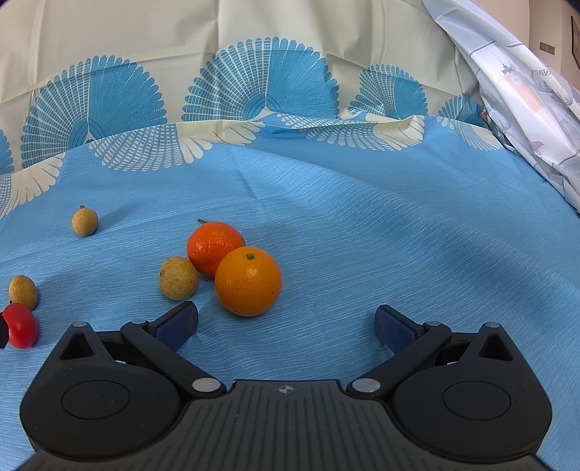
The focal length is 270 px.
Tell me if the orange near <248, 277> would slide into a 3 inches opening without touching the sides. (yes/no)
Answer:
yes
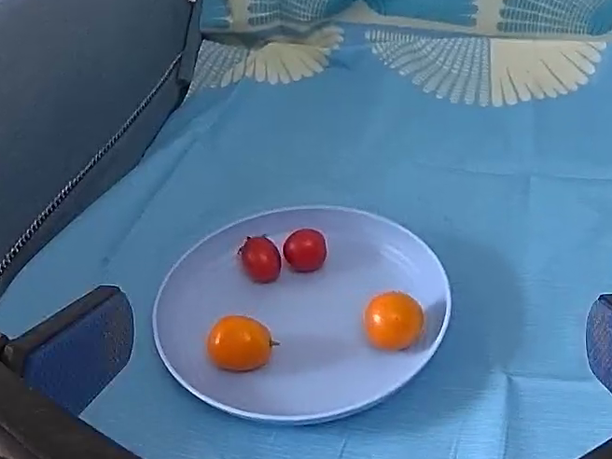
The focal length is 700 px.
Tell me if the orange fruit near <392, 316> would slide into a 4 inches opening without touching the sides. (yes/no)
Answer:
yes
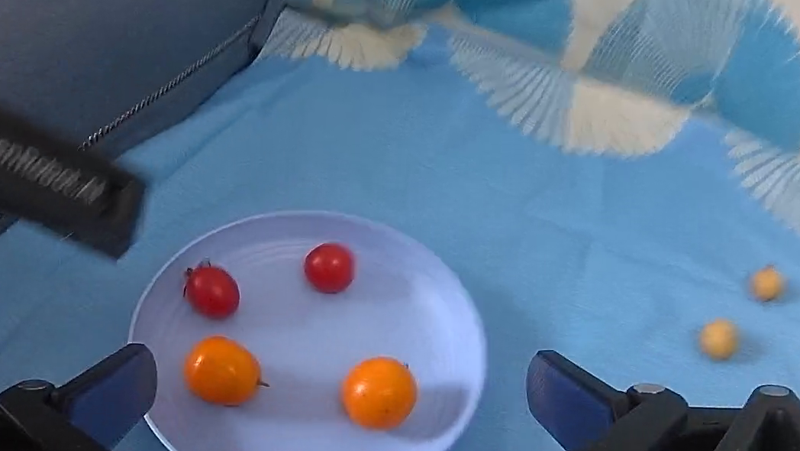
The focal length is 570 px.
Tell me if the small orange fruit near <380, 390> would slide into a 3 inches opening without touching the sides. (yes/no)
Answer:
yes
